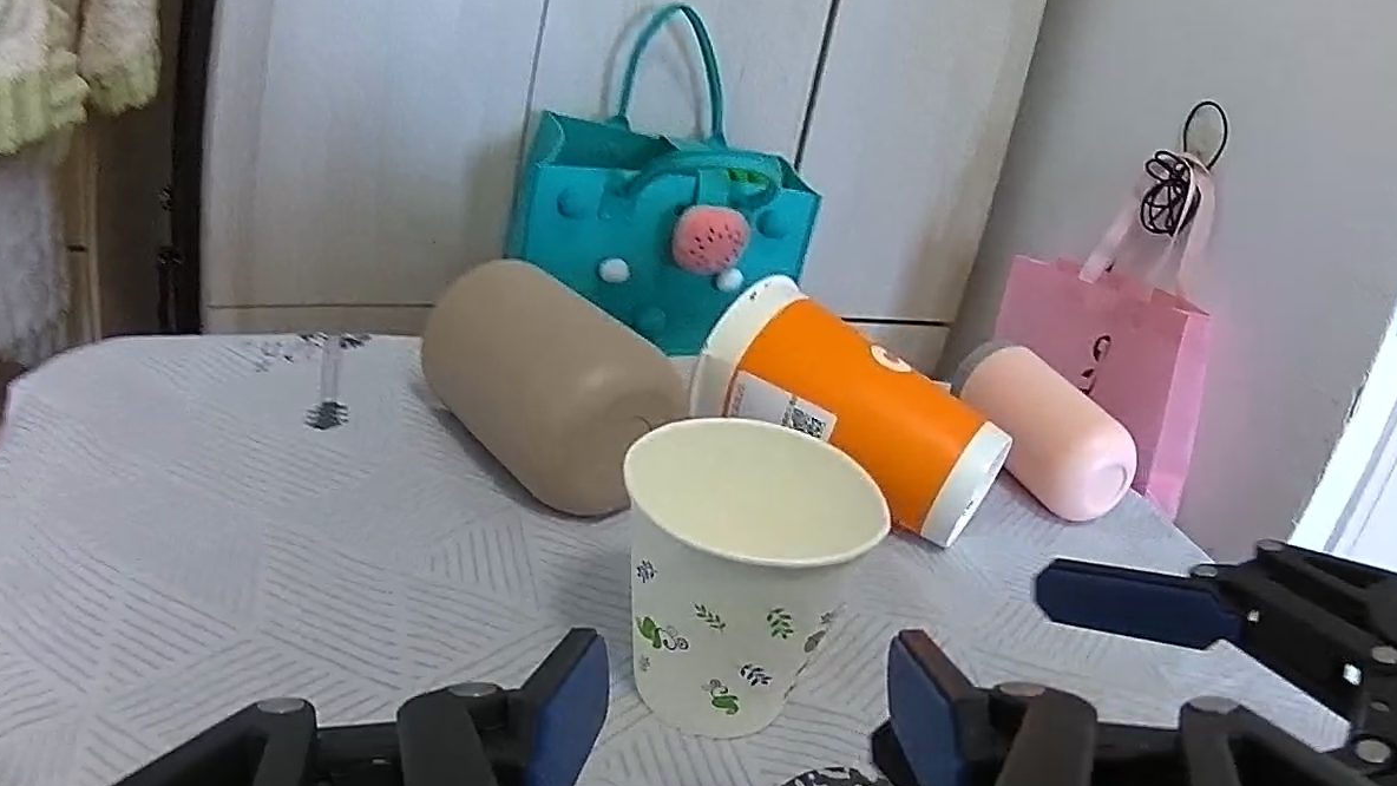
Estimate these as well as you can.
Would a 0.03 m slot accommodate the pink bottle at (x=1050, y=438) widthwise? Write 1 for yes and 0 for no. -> 0
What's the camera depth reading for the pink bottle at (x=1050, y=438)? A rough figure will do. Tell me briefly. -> Looks like 0.44 m.
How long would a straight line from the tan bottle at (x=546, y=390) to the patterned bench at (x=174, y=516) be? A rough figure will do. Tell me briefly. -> About 0.15 m apart.
